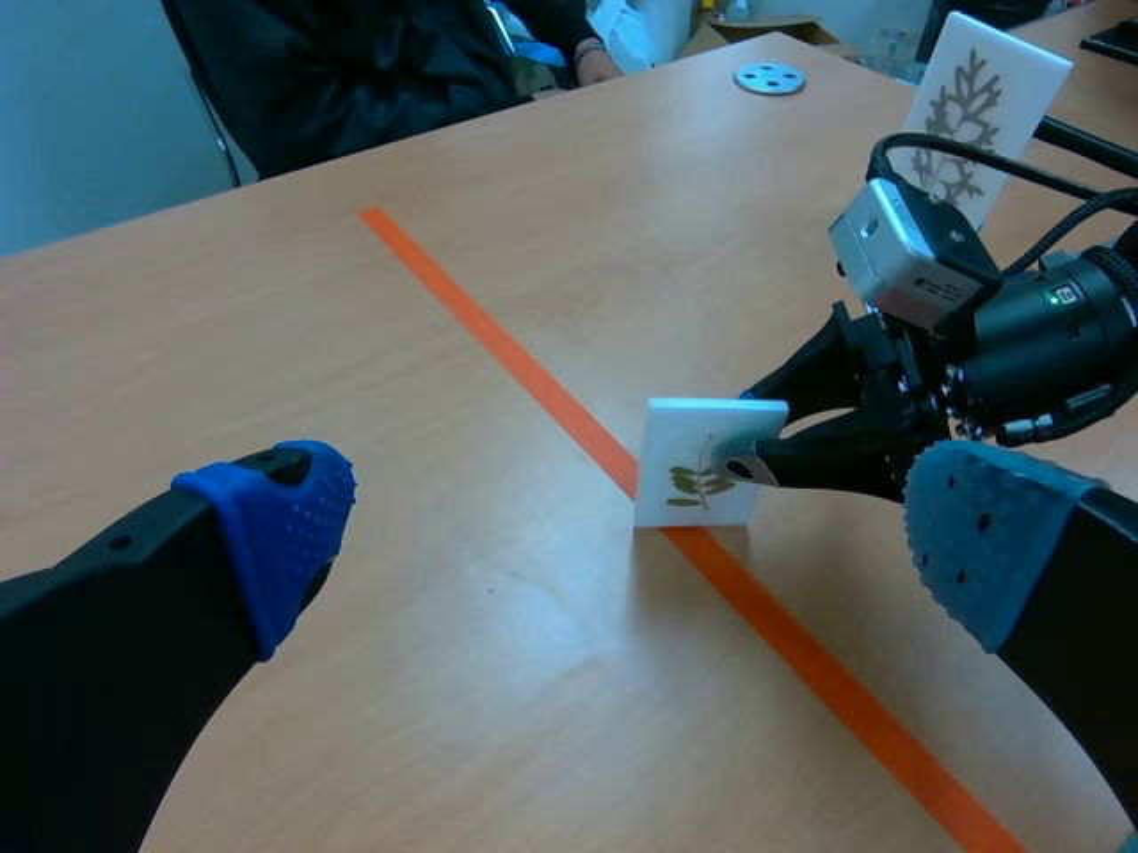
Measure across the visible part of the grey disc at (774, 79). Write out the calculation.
Physical size ~ 6.8 cm
Edge pixels: (735, 79), (804, 79)
Size in the image = 804 - 735 = 69 px
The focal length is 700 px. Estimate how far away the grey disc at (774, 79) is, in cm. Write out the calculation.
Distance = focal length * physical size / size in the image = 700 * 6.8 / 69 = 69.0 cm
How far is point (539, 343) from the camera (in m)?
0.443
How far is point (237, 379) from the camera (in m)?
0.422
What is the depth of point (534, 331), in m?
0.450
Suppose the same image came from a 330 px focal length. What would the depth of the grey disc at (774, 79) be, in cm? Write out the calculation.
Distance = focal length * physical size / size in the image = 330 * 6.8 / 69 = 32.5 cm
